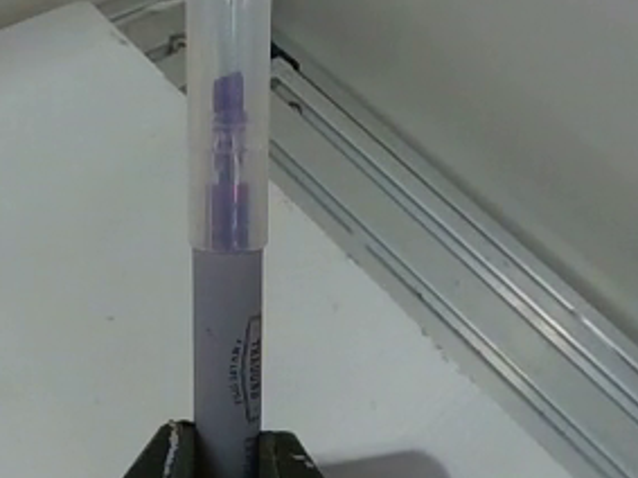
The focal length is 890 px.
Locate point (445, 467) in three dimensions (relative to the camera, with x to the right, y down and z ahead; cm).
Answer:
(4.3, 7.9, 30.7)

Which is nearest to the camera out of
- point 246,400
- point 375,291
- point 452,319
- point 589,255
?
point 246,400

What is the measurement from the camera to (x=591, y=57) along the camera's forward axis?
1.256ft

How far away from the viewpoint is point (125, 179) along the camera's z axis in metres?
0.36

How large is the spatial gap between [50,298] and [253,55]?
0.693 feet

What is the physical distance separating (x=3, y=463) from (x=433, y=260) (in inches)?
8.01

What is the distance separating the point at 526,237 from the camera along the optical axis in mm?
446

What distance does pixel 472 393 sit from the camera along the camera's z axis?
0.33m

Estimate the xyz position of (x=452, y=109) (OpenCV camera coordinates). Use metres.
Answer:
(0.064, -0.062, 0.449)

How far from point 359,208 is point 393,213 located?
0.02 m

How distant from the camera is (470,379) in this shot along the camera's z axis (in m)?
0.33

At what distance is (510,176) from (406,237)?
0.237ft

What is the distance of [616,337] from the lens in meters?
0.40

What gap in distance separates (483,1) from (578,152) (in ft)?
0.26

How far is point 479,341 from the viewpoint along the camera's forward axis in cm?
37.1

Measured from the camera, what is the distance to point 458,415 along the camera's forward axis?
32.2 centimetres

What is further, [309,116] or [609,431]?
[309,116]

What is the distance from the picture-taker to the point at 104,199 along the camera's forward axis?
35.5 centimetres

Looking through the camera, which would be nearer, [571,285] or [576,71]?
[576,71]

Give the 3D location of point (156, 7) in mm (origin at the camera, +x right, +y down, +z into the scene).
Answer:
(-83, -118, 460)

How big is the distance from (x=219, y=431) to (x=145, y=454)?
0.48 inches

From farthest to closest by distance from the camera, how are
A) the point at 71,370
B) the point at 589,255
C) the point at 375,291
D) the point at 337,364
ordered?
1. the point at 589,255
2. the point at 375,291
3. the point at 337,364
4. the point at 71,370

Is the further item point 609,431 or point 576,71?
point 576,71
